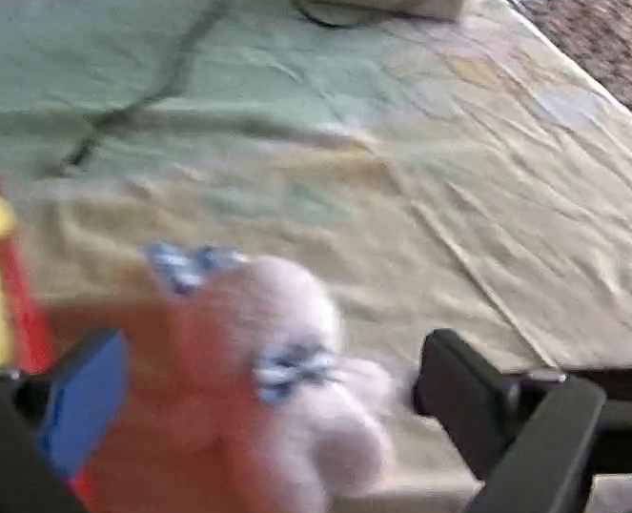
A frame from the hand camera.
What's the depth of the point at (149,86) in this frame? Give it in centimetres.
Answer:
Its depth is about 51.6 cm.
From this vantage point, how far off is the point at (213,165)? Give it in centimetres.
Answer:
Somewhere near 45.8 cm.
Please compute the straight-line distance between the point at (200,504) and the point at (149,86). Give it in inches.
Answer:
They're about 12.8 in apart.
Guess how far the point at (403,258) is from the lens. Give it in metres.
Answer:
Around 0.413 m.
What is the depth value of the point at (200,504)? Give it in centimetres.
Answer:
30.9 cm or so.
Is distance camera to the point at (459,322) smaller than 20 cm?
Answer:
no
